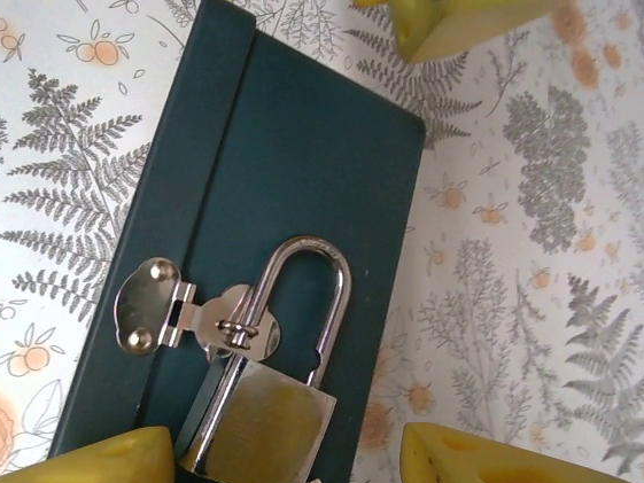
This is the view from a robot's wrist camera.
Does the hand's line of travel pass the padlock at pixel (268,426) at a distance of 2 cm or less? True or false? True.
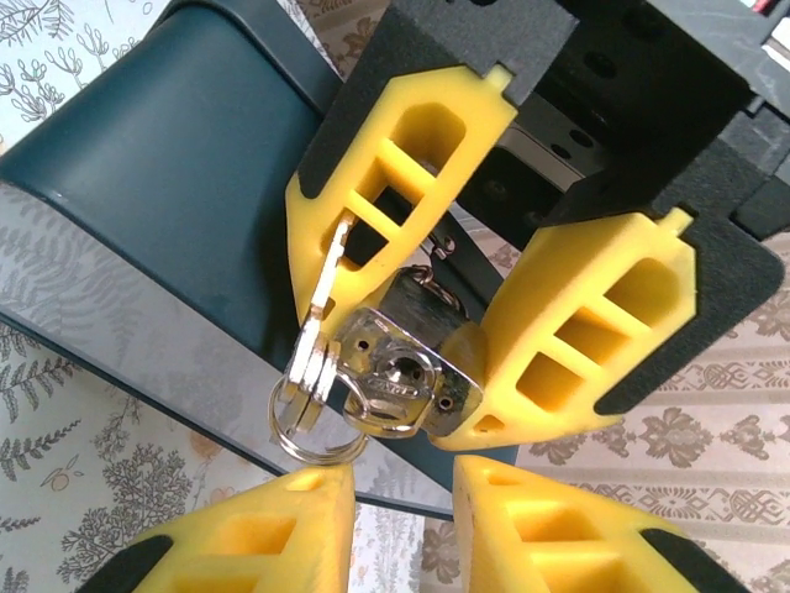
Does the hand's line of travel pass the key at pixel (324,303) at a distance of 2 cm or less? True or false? False.
